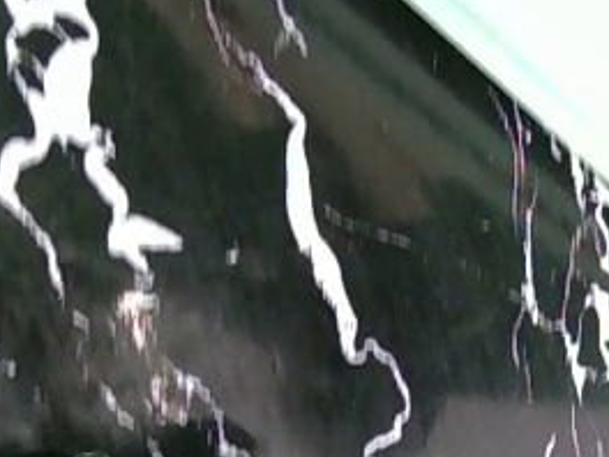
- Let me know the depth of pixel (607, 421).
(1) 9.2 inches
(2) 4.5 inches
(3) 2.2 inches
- 1
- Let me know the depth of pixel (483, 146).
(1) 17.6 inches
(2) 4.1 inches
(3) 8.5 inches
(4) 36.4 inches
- 3
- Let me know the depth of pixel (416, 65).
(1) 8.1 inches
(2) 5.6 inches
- 1
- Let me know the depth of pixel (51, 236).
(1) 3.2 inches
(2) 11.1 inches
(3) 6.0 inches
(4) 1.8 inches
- 3
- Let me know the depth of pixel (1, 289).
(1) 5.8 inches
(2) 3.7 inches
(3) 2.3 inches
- 1
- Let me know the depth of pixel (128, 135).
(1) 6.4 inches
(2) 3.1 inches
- 1
